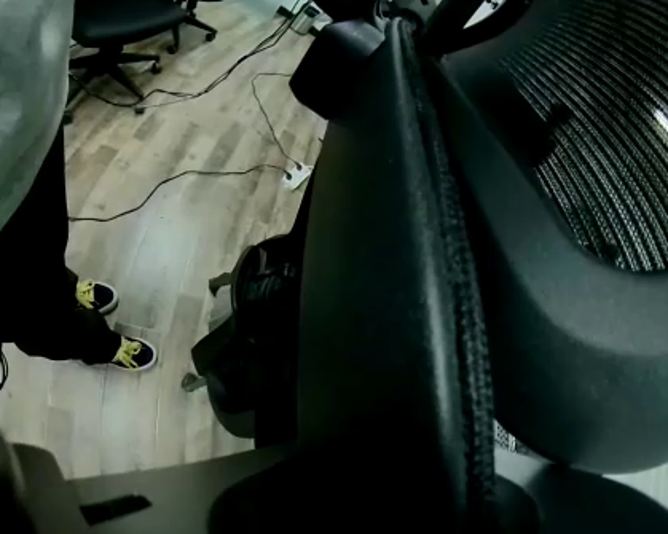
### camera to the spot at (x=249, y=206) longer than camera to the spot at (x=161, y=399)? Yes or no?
yes

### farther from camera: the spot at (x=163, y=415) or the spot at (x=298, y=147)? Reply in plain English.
The spot at (x=298, y=147) is the more distant one.

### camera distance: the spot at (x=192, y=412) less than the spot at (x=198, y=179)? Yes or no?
yes

